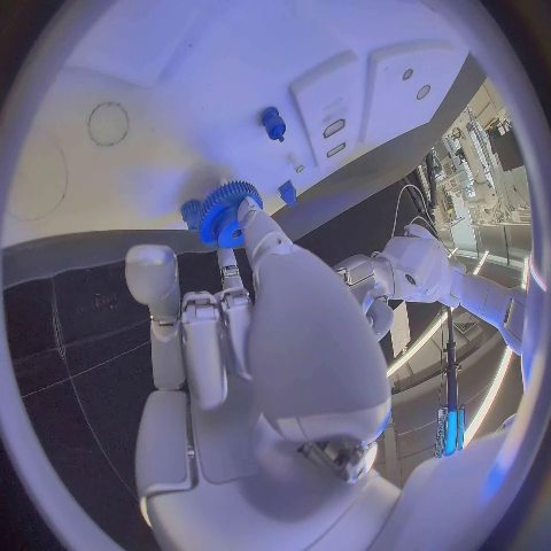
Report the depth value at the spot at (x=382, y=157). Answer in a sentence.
The spot at (x=382, y=157) has a depth from the camera of 224 millimetres.
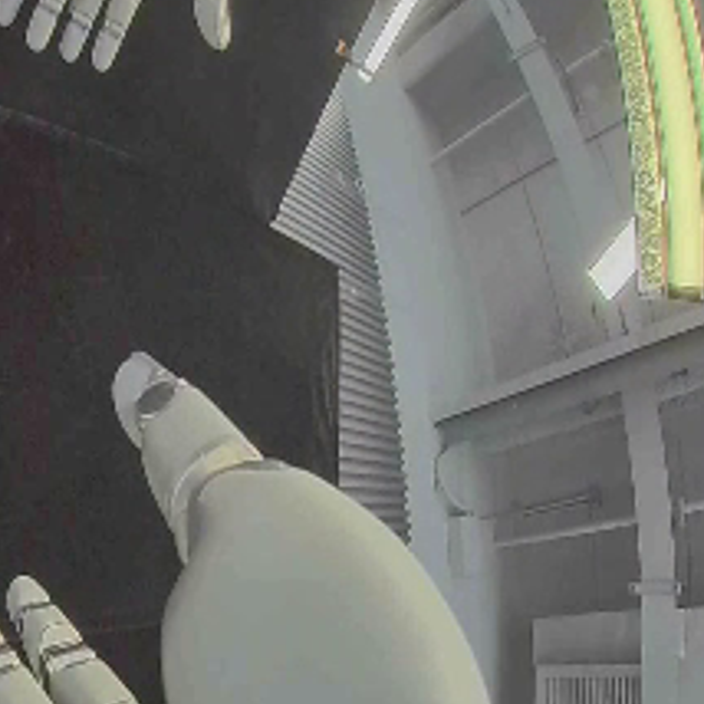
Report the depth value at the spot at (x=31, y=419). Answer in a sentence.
The spot at (x=31, y=419) has a depth from the camera of 615 millimetres.
